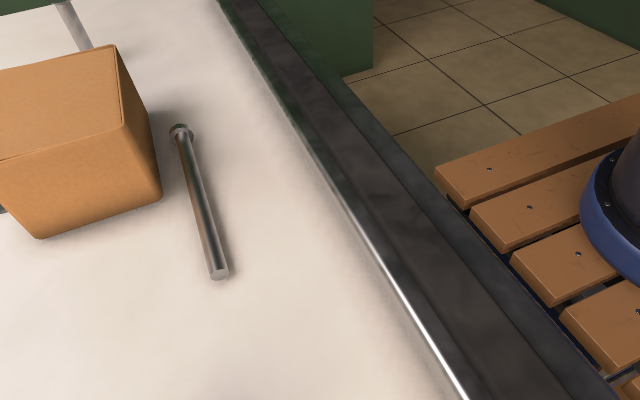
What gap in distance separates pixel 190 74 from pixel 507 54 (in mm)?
2048

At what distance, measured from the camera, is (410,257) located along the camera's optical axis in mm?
382

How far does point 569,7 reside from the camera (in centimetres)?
245.1

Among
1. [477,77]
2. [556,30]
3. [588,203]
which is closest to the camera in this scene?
[588,203]

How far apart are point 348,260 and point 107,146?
11.54 inches

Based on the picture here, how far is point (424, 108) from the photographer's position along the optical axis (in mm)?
1986

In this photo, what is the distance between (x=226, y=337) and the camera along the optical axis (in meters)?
0.40

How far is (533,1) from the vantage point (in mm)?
2657

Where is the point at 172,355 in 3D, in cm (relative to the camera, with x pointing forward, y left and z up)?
(39.0, 14.0, -14.8)

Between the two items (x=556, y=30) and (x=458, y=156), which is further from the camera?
(x=556, y=30)

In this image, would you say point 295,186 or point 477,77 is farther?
point 477,77

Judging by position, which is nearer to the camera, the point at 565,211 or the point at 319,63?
the point at 565,211

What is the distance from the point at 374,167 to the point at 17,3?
1.69 metres

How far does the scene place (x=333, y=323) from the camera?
398 millimetres

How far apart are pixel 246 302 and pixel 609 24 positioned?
8.891 feet

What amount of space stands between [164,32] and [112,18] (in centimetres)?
17.9

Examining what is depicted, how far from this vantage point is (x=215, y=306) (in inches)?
16.58

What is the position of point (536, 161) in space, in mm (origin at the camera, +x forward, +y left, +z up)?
(508, -268, 48)

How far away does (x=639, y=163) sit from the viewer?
0.36 m

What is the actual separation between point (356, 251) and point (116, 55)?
421 mm

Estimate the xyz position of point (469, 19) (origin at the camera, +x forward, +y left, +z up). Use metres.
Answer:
(2.566, -0.936, 1.130)

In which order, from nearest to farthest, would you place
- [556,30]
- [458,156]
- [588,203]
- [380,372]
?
[380,372], [588,203], [458,156], [556,30]

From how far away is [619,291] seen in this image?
0.38 m
